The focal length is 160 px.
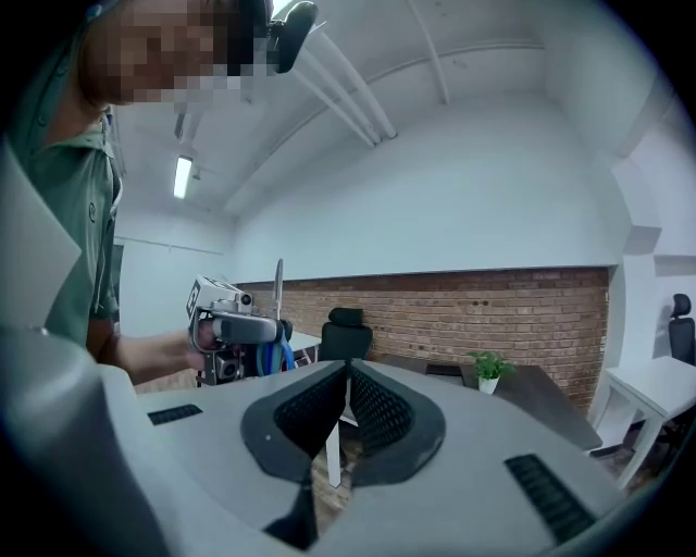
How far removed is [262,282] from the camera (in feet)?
7.922

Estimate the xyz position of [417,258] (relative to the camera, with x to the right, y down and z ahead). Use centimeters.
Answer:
(47.1, -13.1, 108.1)

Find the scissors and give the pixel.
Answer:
(277, 293)

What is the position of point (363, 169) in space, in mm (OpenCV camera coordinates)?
(142, -1036, 1402)

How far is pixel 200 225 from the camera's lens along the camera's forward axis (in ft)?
9.045

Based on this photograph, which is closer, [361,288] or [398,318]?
[398,318]

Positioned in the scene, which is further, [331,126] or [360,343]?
[331,126]

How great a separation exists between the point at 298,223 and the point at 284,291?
947 mm

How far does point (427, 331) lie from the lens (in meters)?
1.105

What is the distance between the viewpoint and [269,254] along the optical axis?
226.9 cm

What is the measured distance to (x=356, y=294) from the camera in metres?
1.505

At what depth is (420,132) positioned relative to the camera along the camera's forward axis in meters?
1.089

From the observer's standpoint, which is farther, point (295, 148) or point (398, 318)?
point (295, 148)

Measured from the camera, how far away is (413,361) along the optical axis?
3.505ft

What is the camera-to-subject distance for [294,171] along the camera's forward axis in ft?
6.941

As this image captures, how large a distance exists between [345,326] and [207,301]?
1.292 meters

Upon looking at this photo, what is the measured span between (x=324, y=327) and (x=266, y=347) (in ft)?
4.560

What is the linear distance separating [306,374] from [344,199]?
1.637 meters
